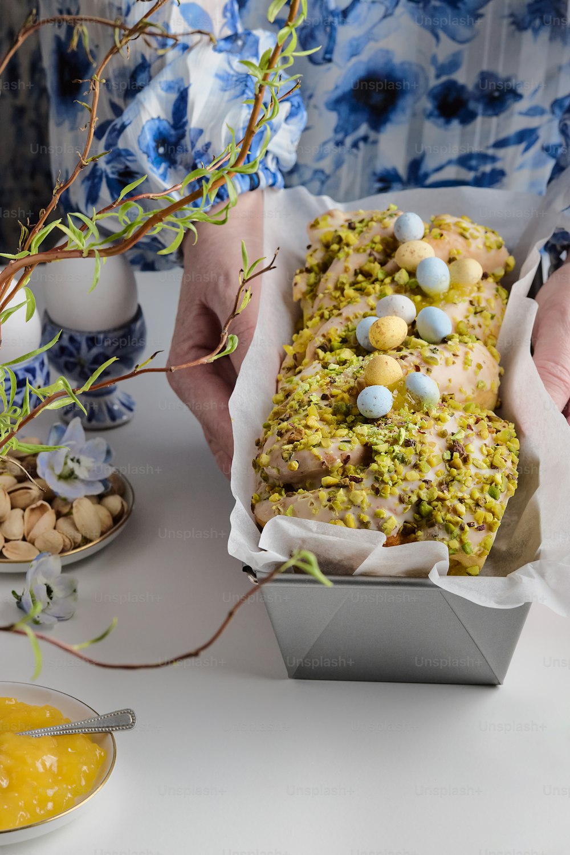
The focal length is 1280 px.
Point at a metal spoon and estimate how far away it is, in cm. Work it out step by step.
Location: (90, 725)
Edge pixels: (17, 735), (136, 718)
Size in the image = sqrt((136 - 17)**2 + (735 - 718)**2) = 120 px
True size ~ 5.0 cm
Distance = focal length * true size / size in the image = 1280 * 5.0 / 120 = 53.3 cm
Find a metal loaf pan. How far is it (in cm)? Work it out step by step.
Location: (388, 632)
Edge pixels: (270, 619), (516, 642)
Size in the image = sqrt((516 - 270)**2 + (642 - 619)**2) = 247 px
True size ~ 10.8 cm
Distance = focal length * true size / size in the image = 1280 * 10.8 / 247 = 56.0 cm
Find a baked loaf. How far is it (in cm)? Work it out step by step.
Location: (414, 434)
Edge pixels: (390, 206), (393, 545)
Size in the image = sqrt((393 - 390)**2 + (545 - 206)**2) = 339 px
True size ~ 15.8 cm
Distance = focal length * true size / size in the image = 1280 * 15.8 / 339 = 59.7 cm
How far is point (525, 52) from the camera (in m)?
0.77
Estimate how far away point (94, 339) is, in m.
0.74
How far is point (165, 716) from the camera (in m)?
0.56
